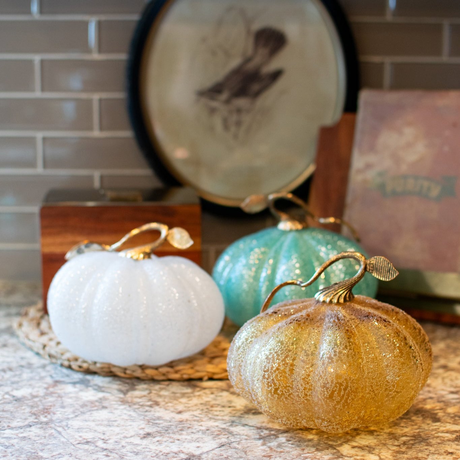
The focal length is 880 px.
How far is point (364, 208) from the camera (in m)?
1.07
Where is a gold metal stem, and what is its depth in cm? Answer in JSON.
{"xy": [344, 285], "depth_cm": 74.8}
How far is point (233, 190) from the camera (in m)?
1.21
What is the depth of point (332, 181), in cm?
114.1
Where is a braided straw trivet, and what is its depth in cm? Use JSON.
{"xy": [172, 370], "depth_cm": 85.8}
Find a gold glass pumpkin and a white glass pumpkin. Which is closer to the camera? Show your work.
Gold glass pumpkin: at (332, 357), depth ≈ 71.1 cm
White glass pumpkin: at (134, 302), depth ≈ 82.4 cm
Depths: 71.1 < 82.4
Answer: gold glass pumpkin
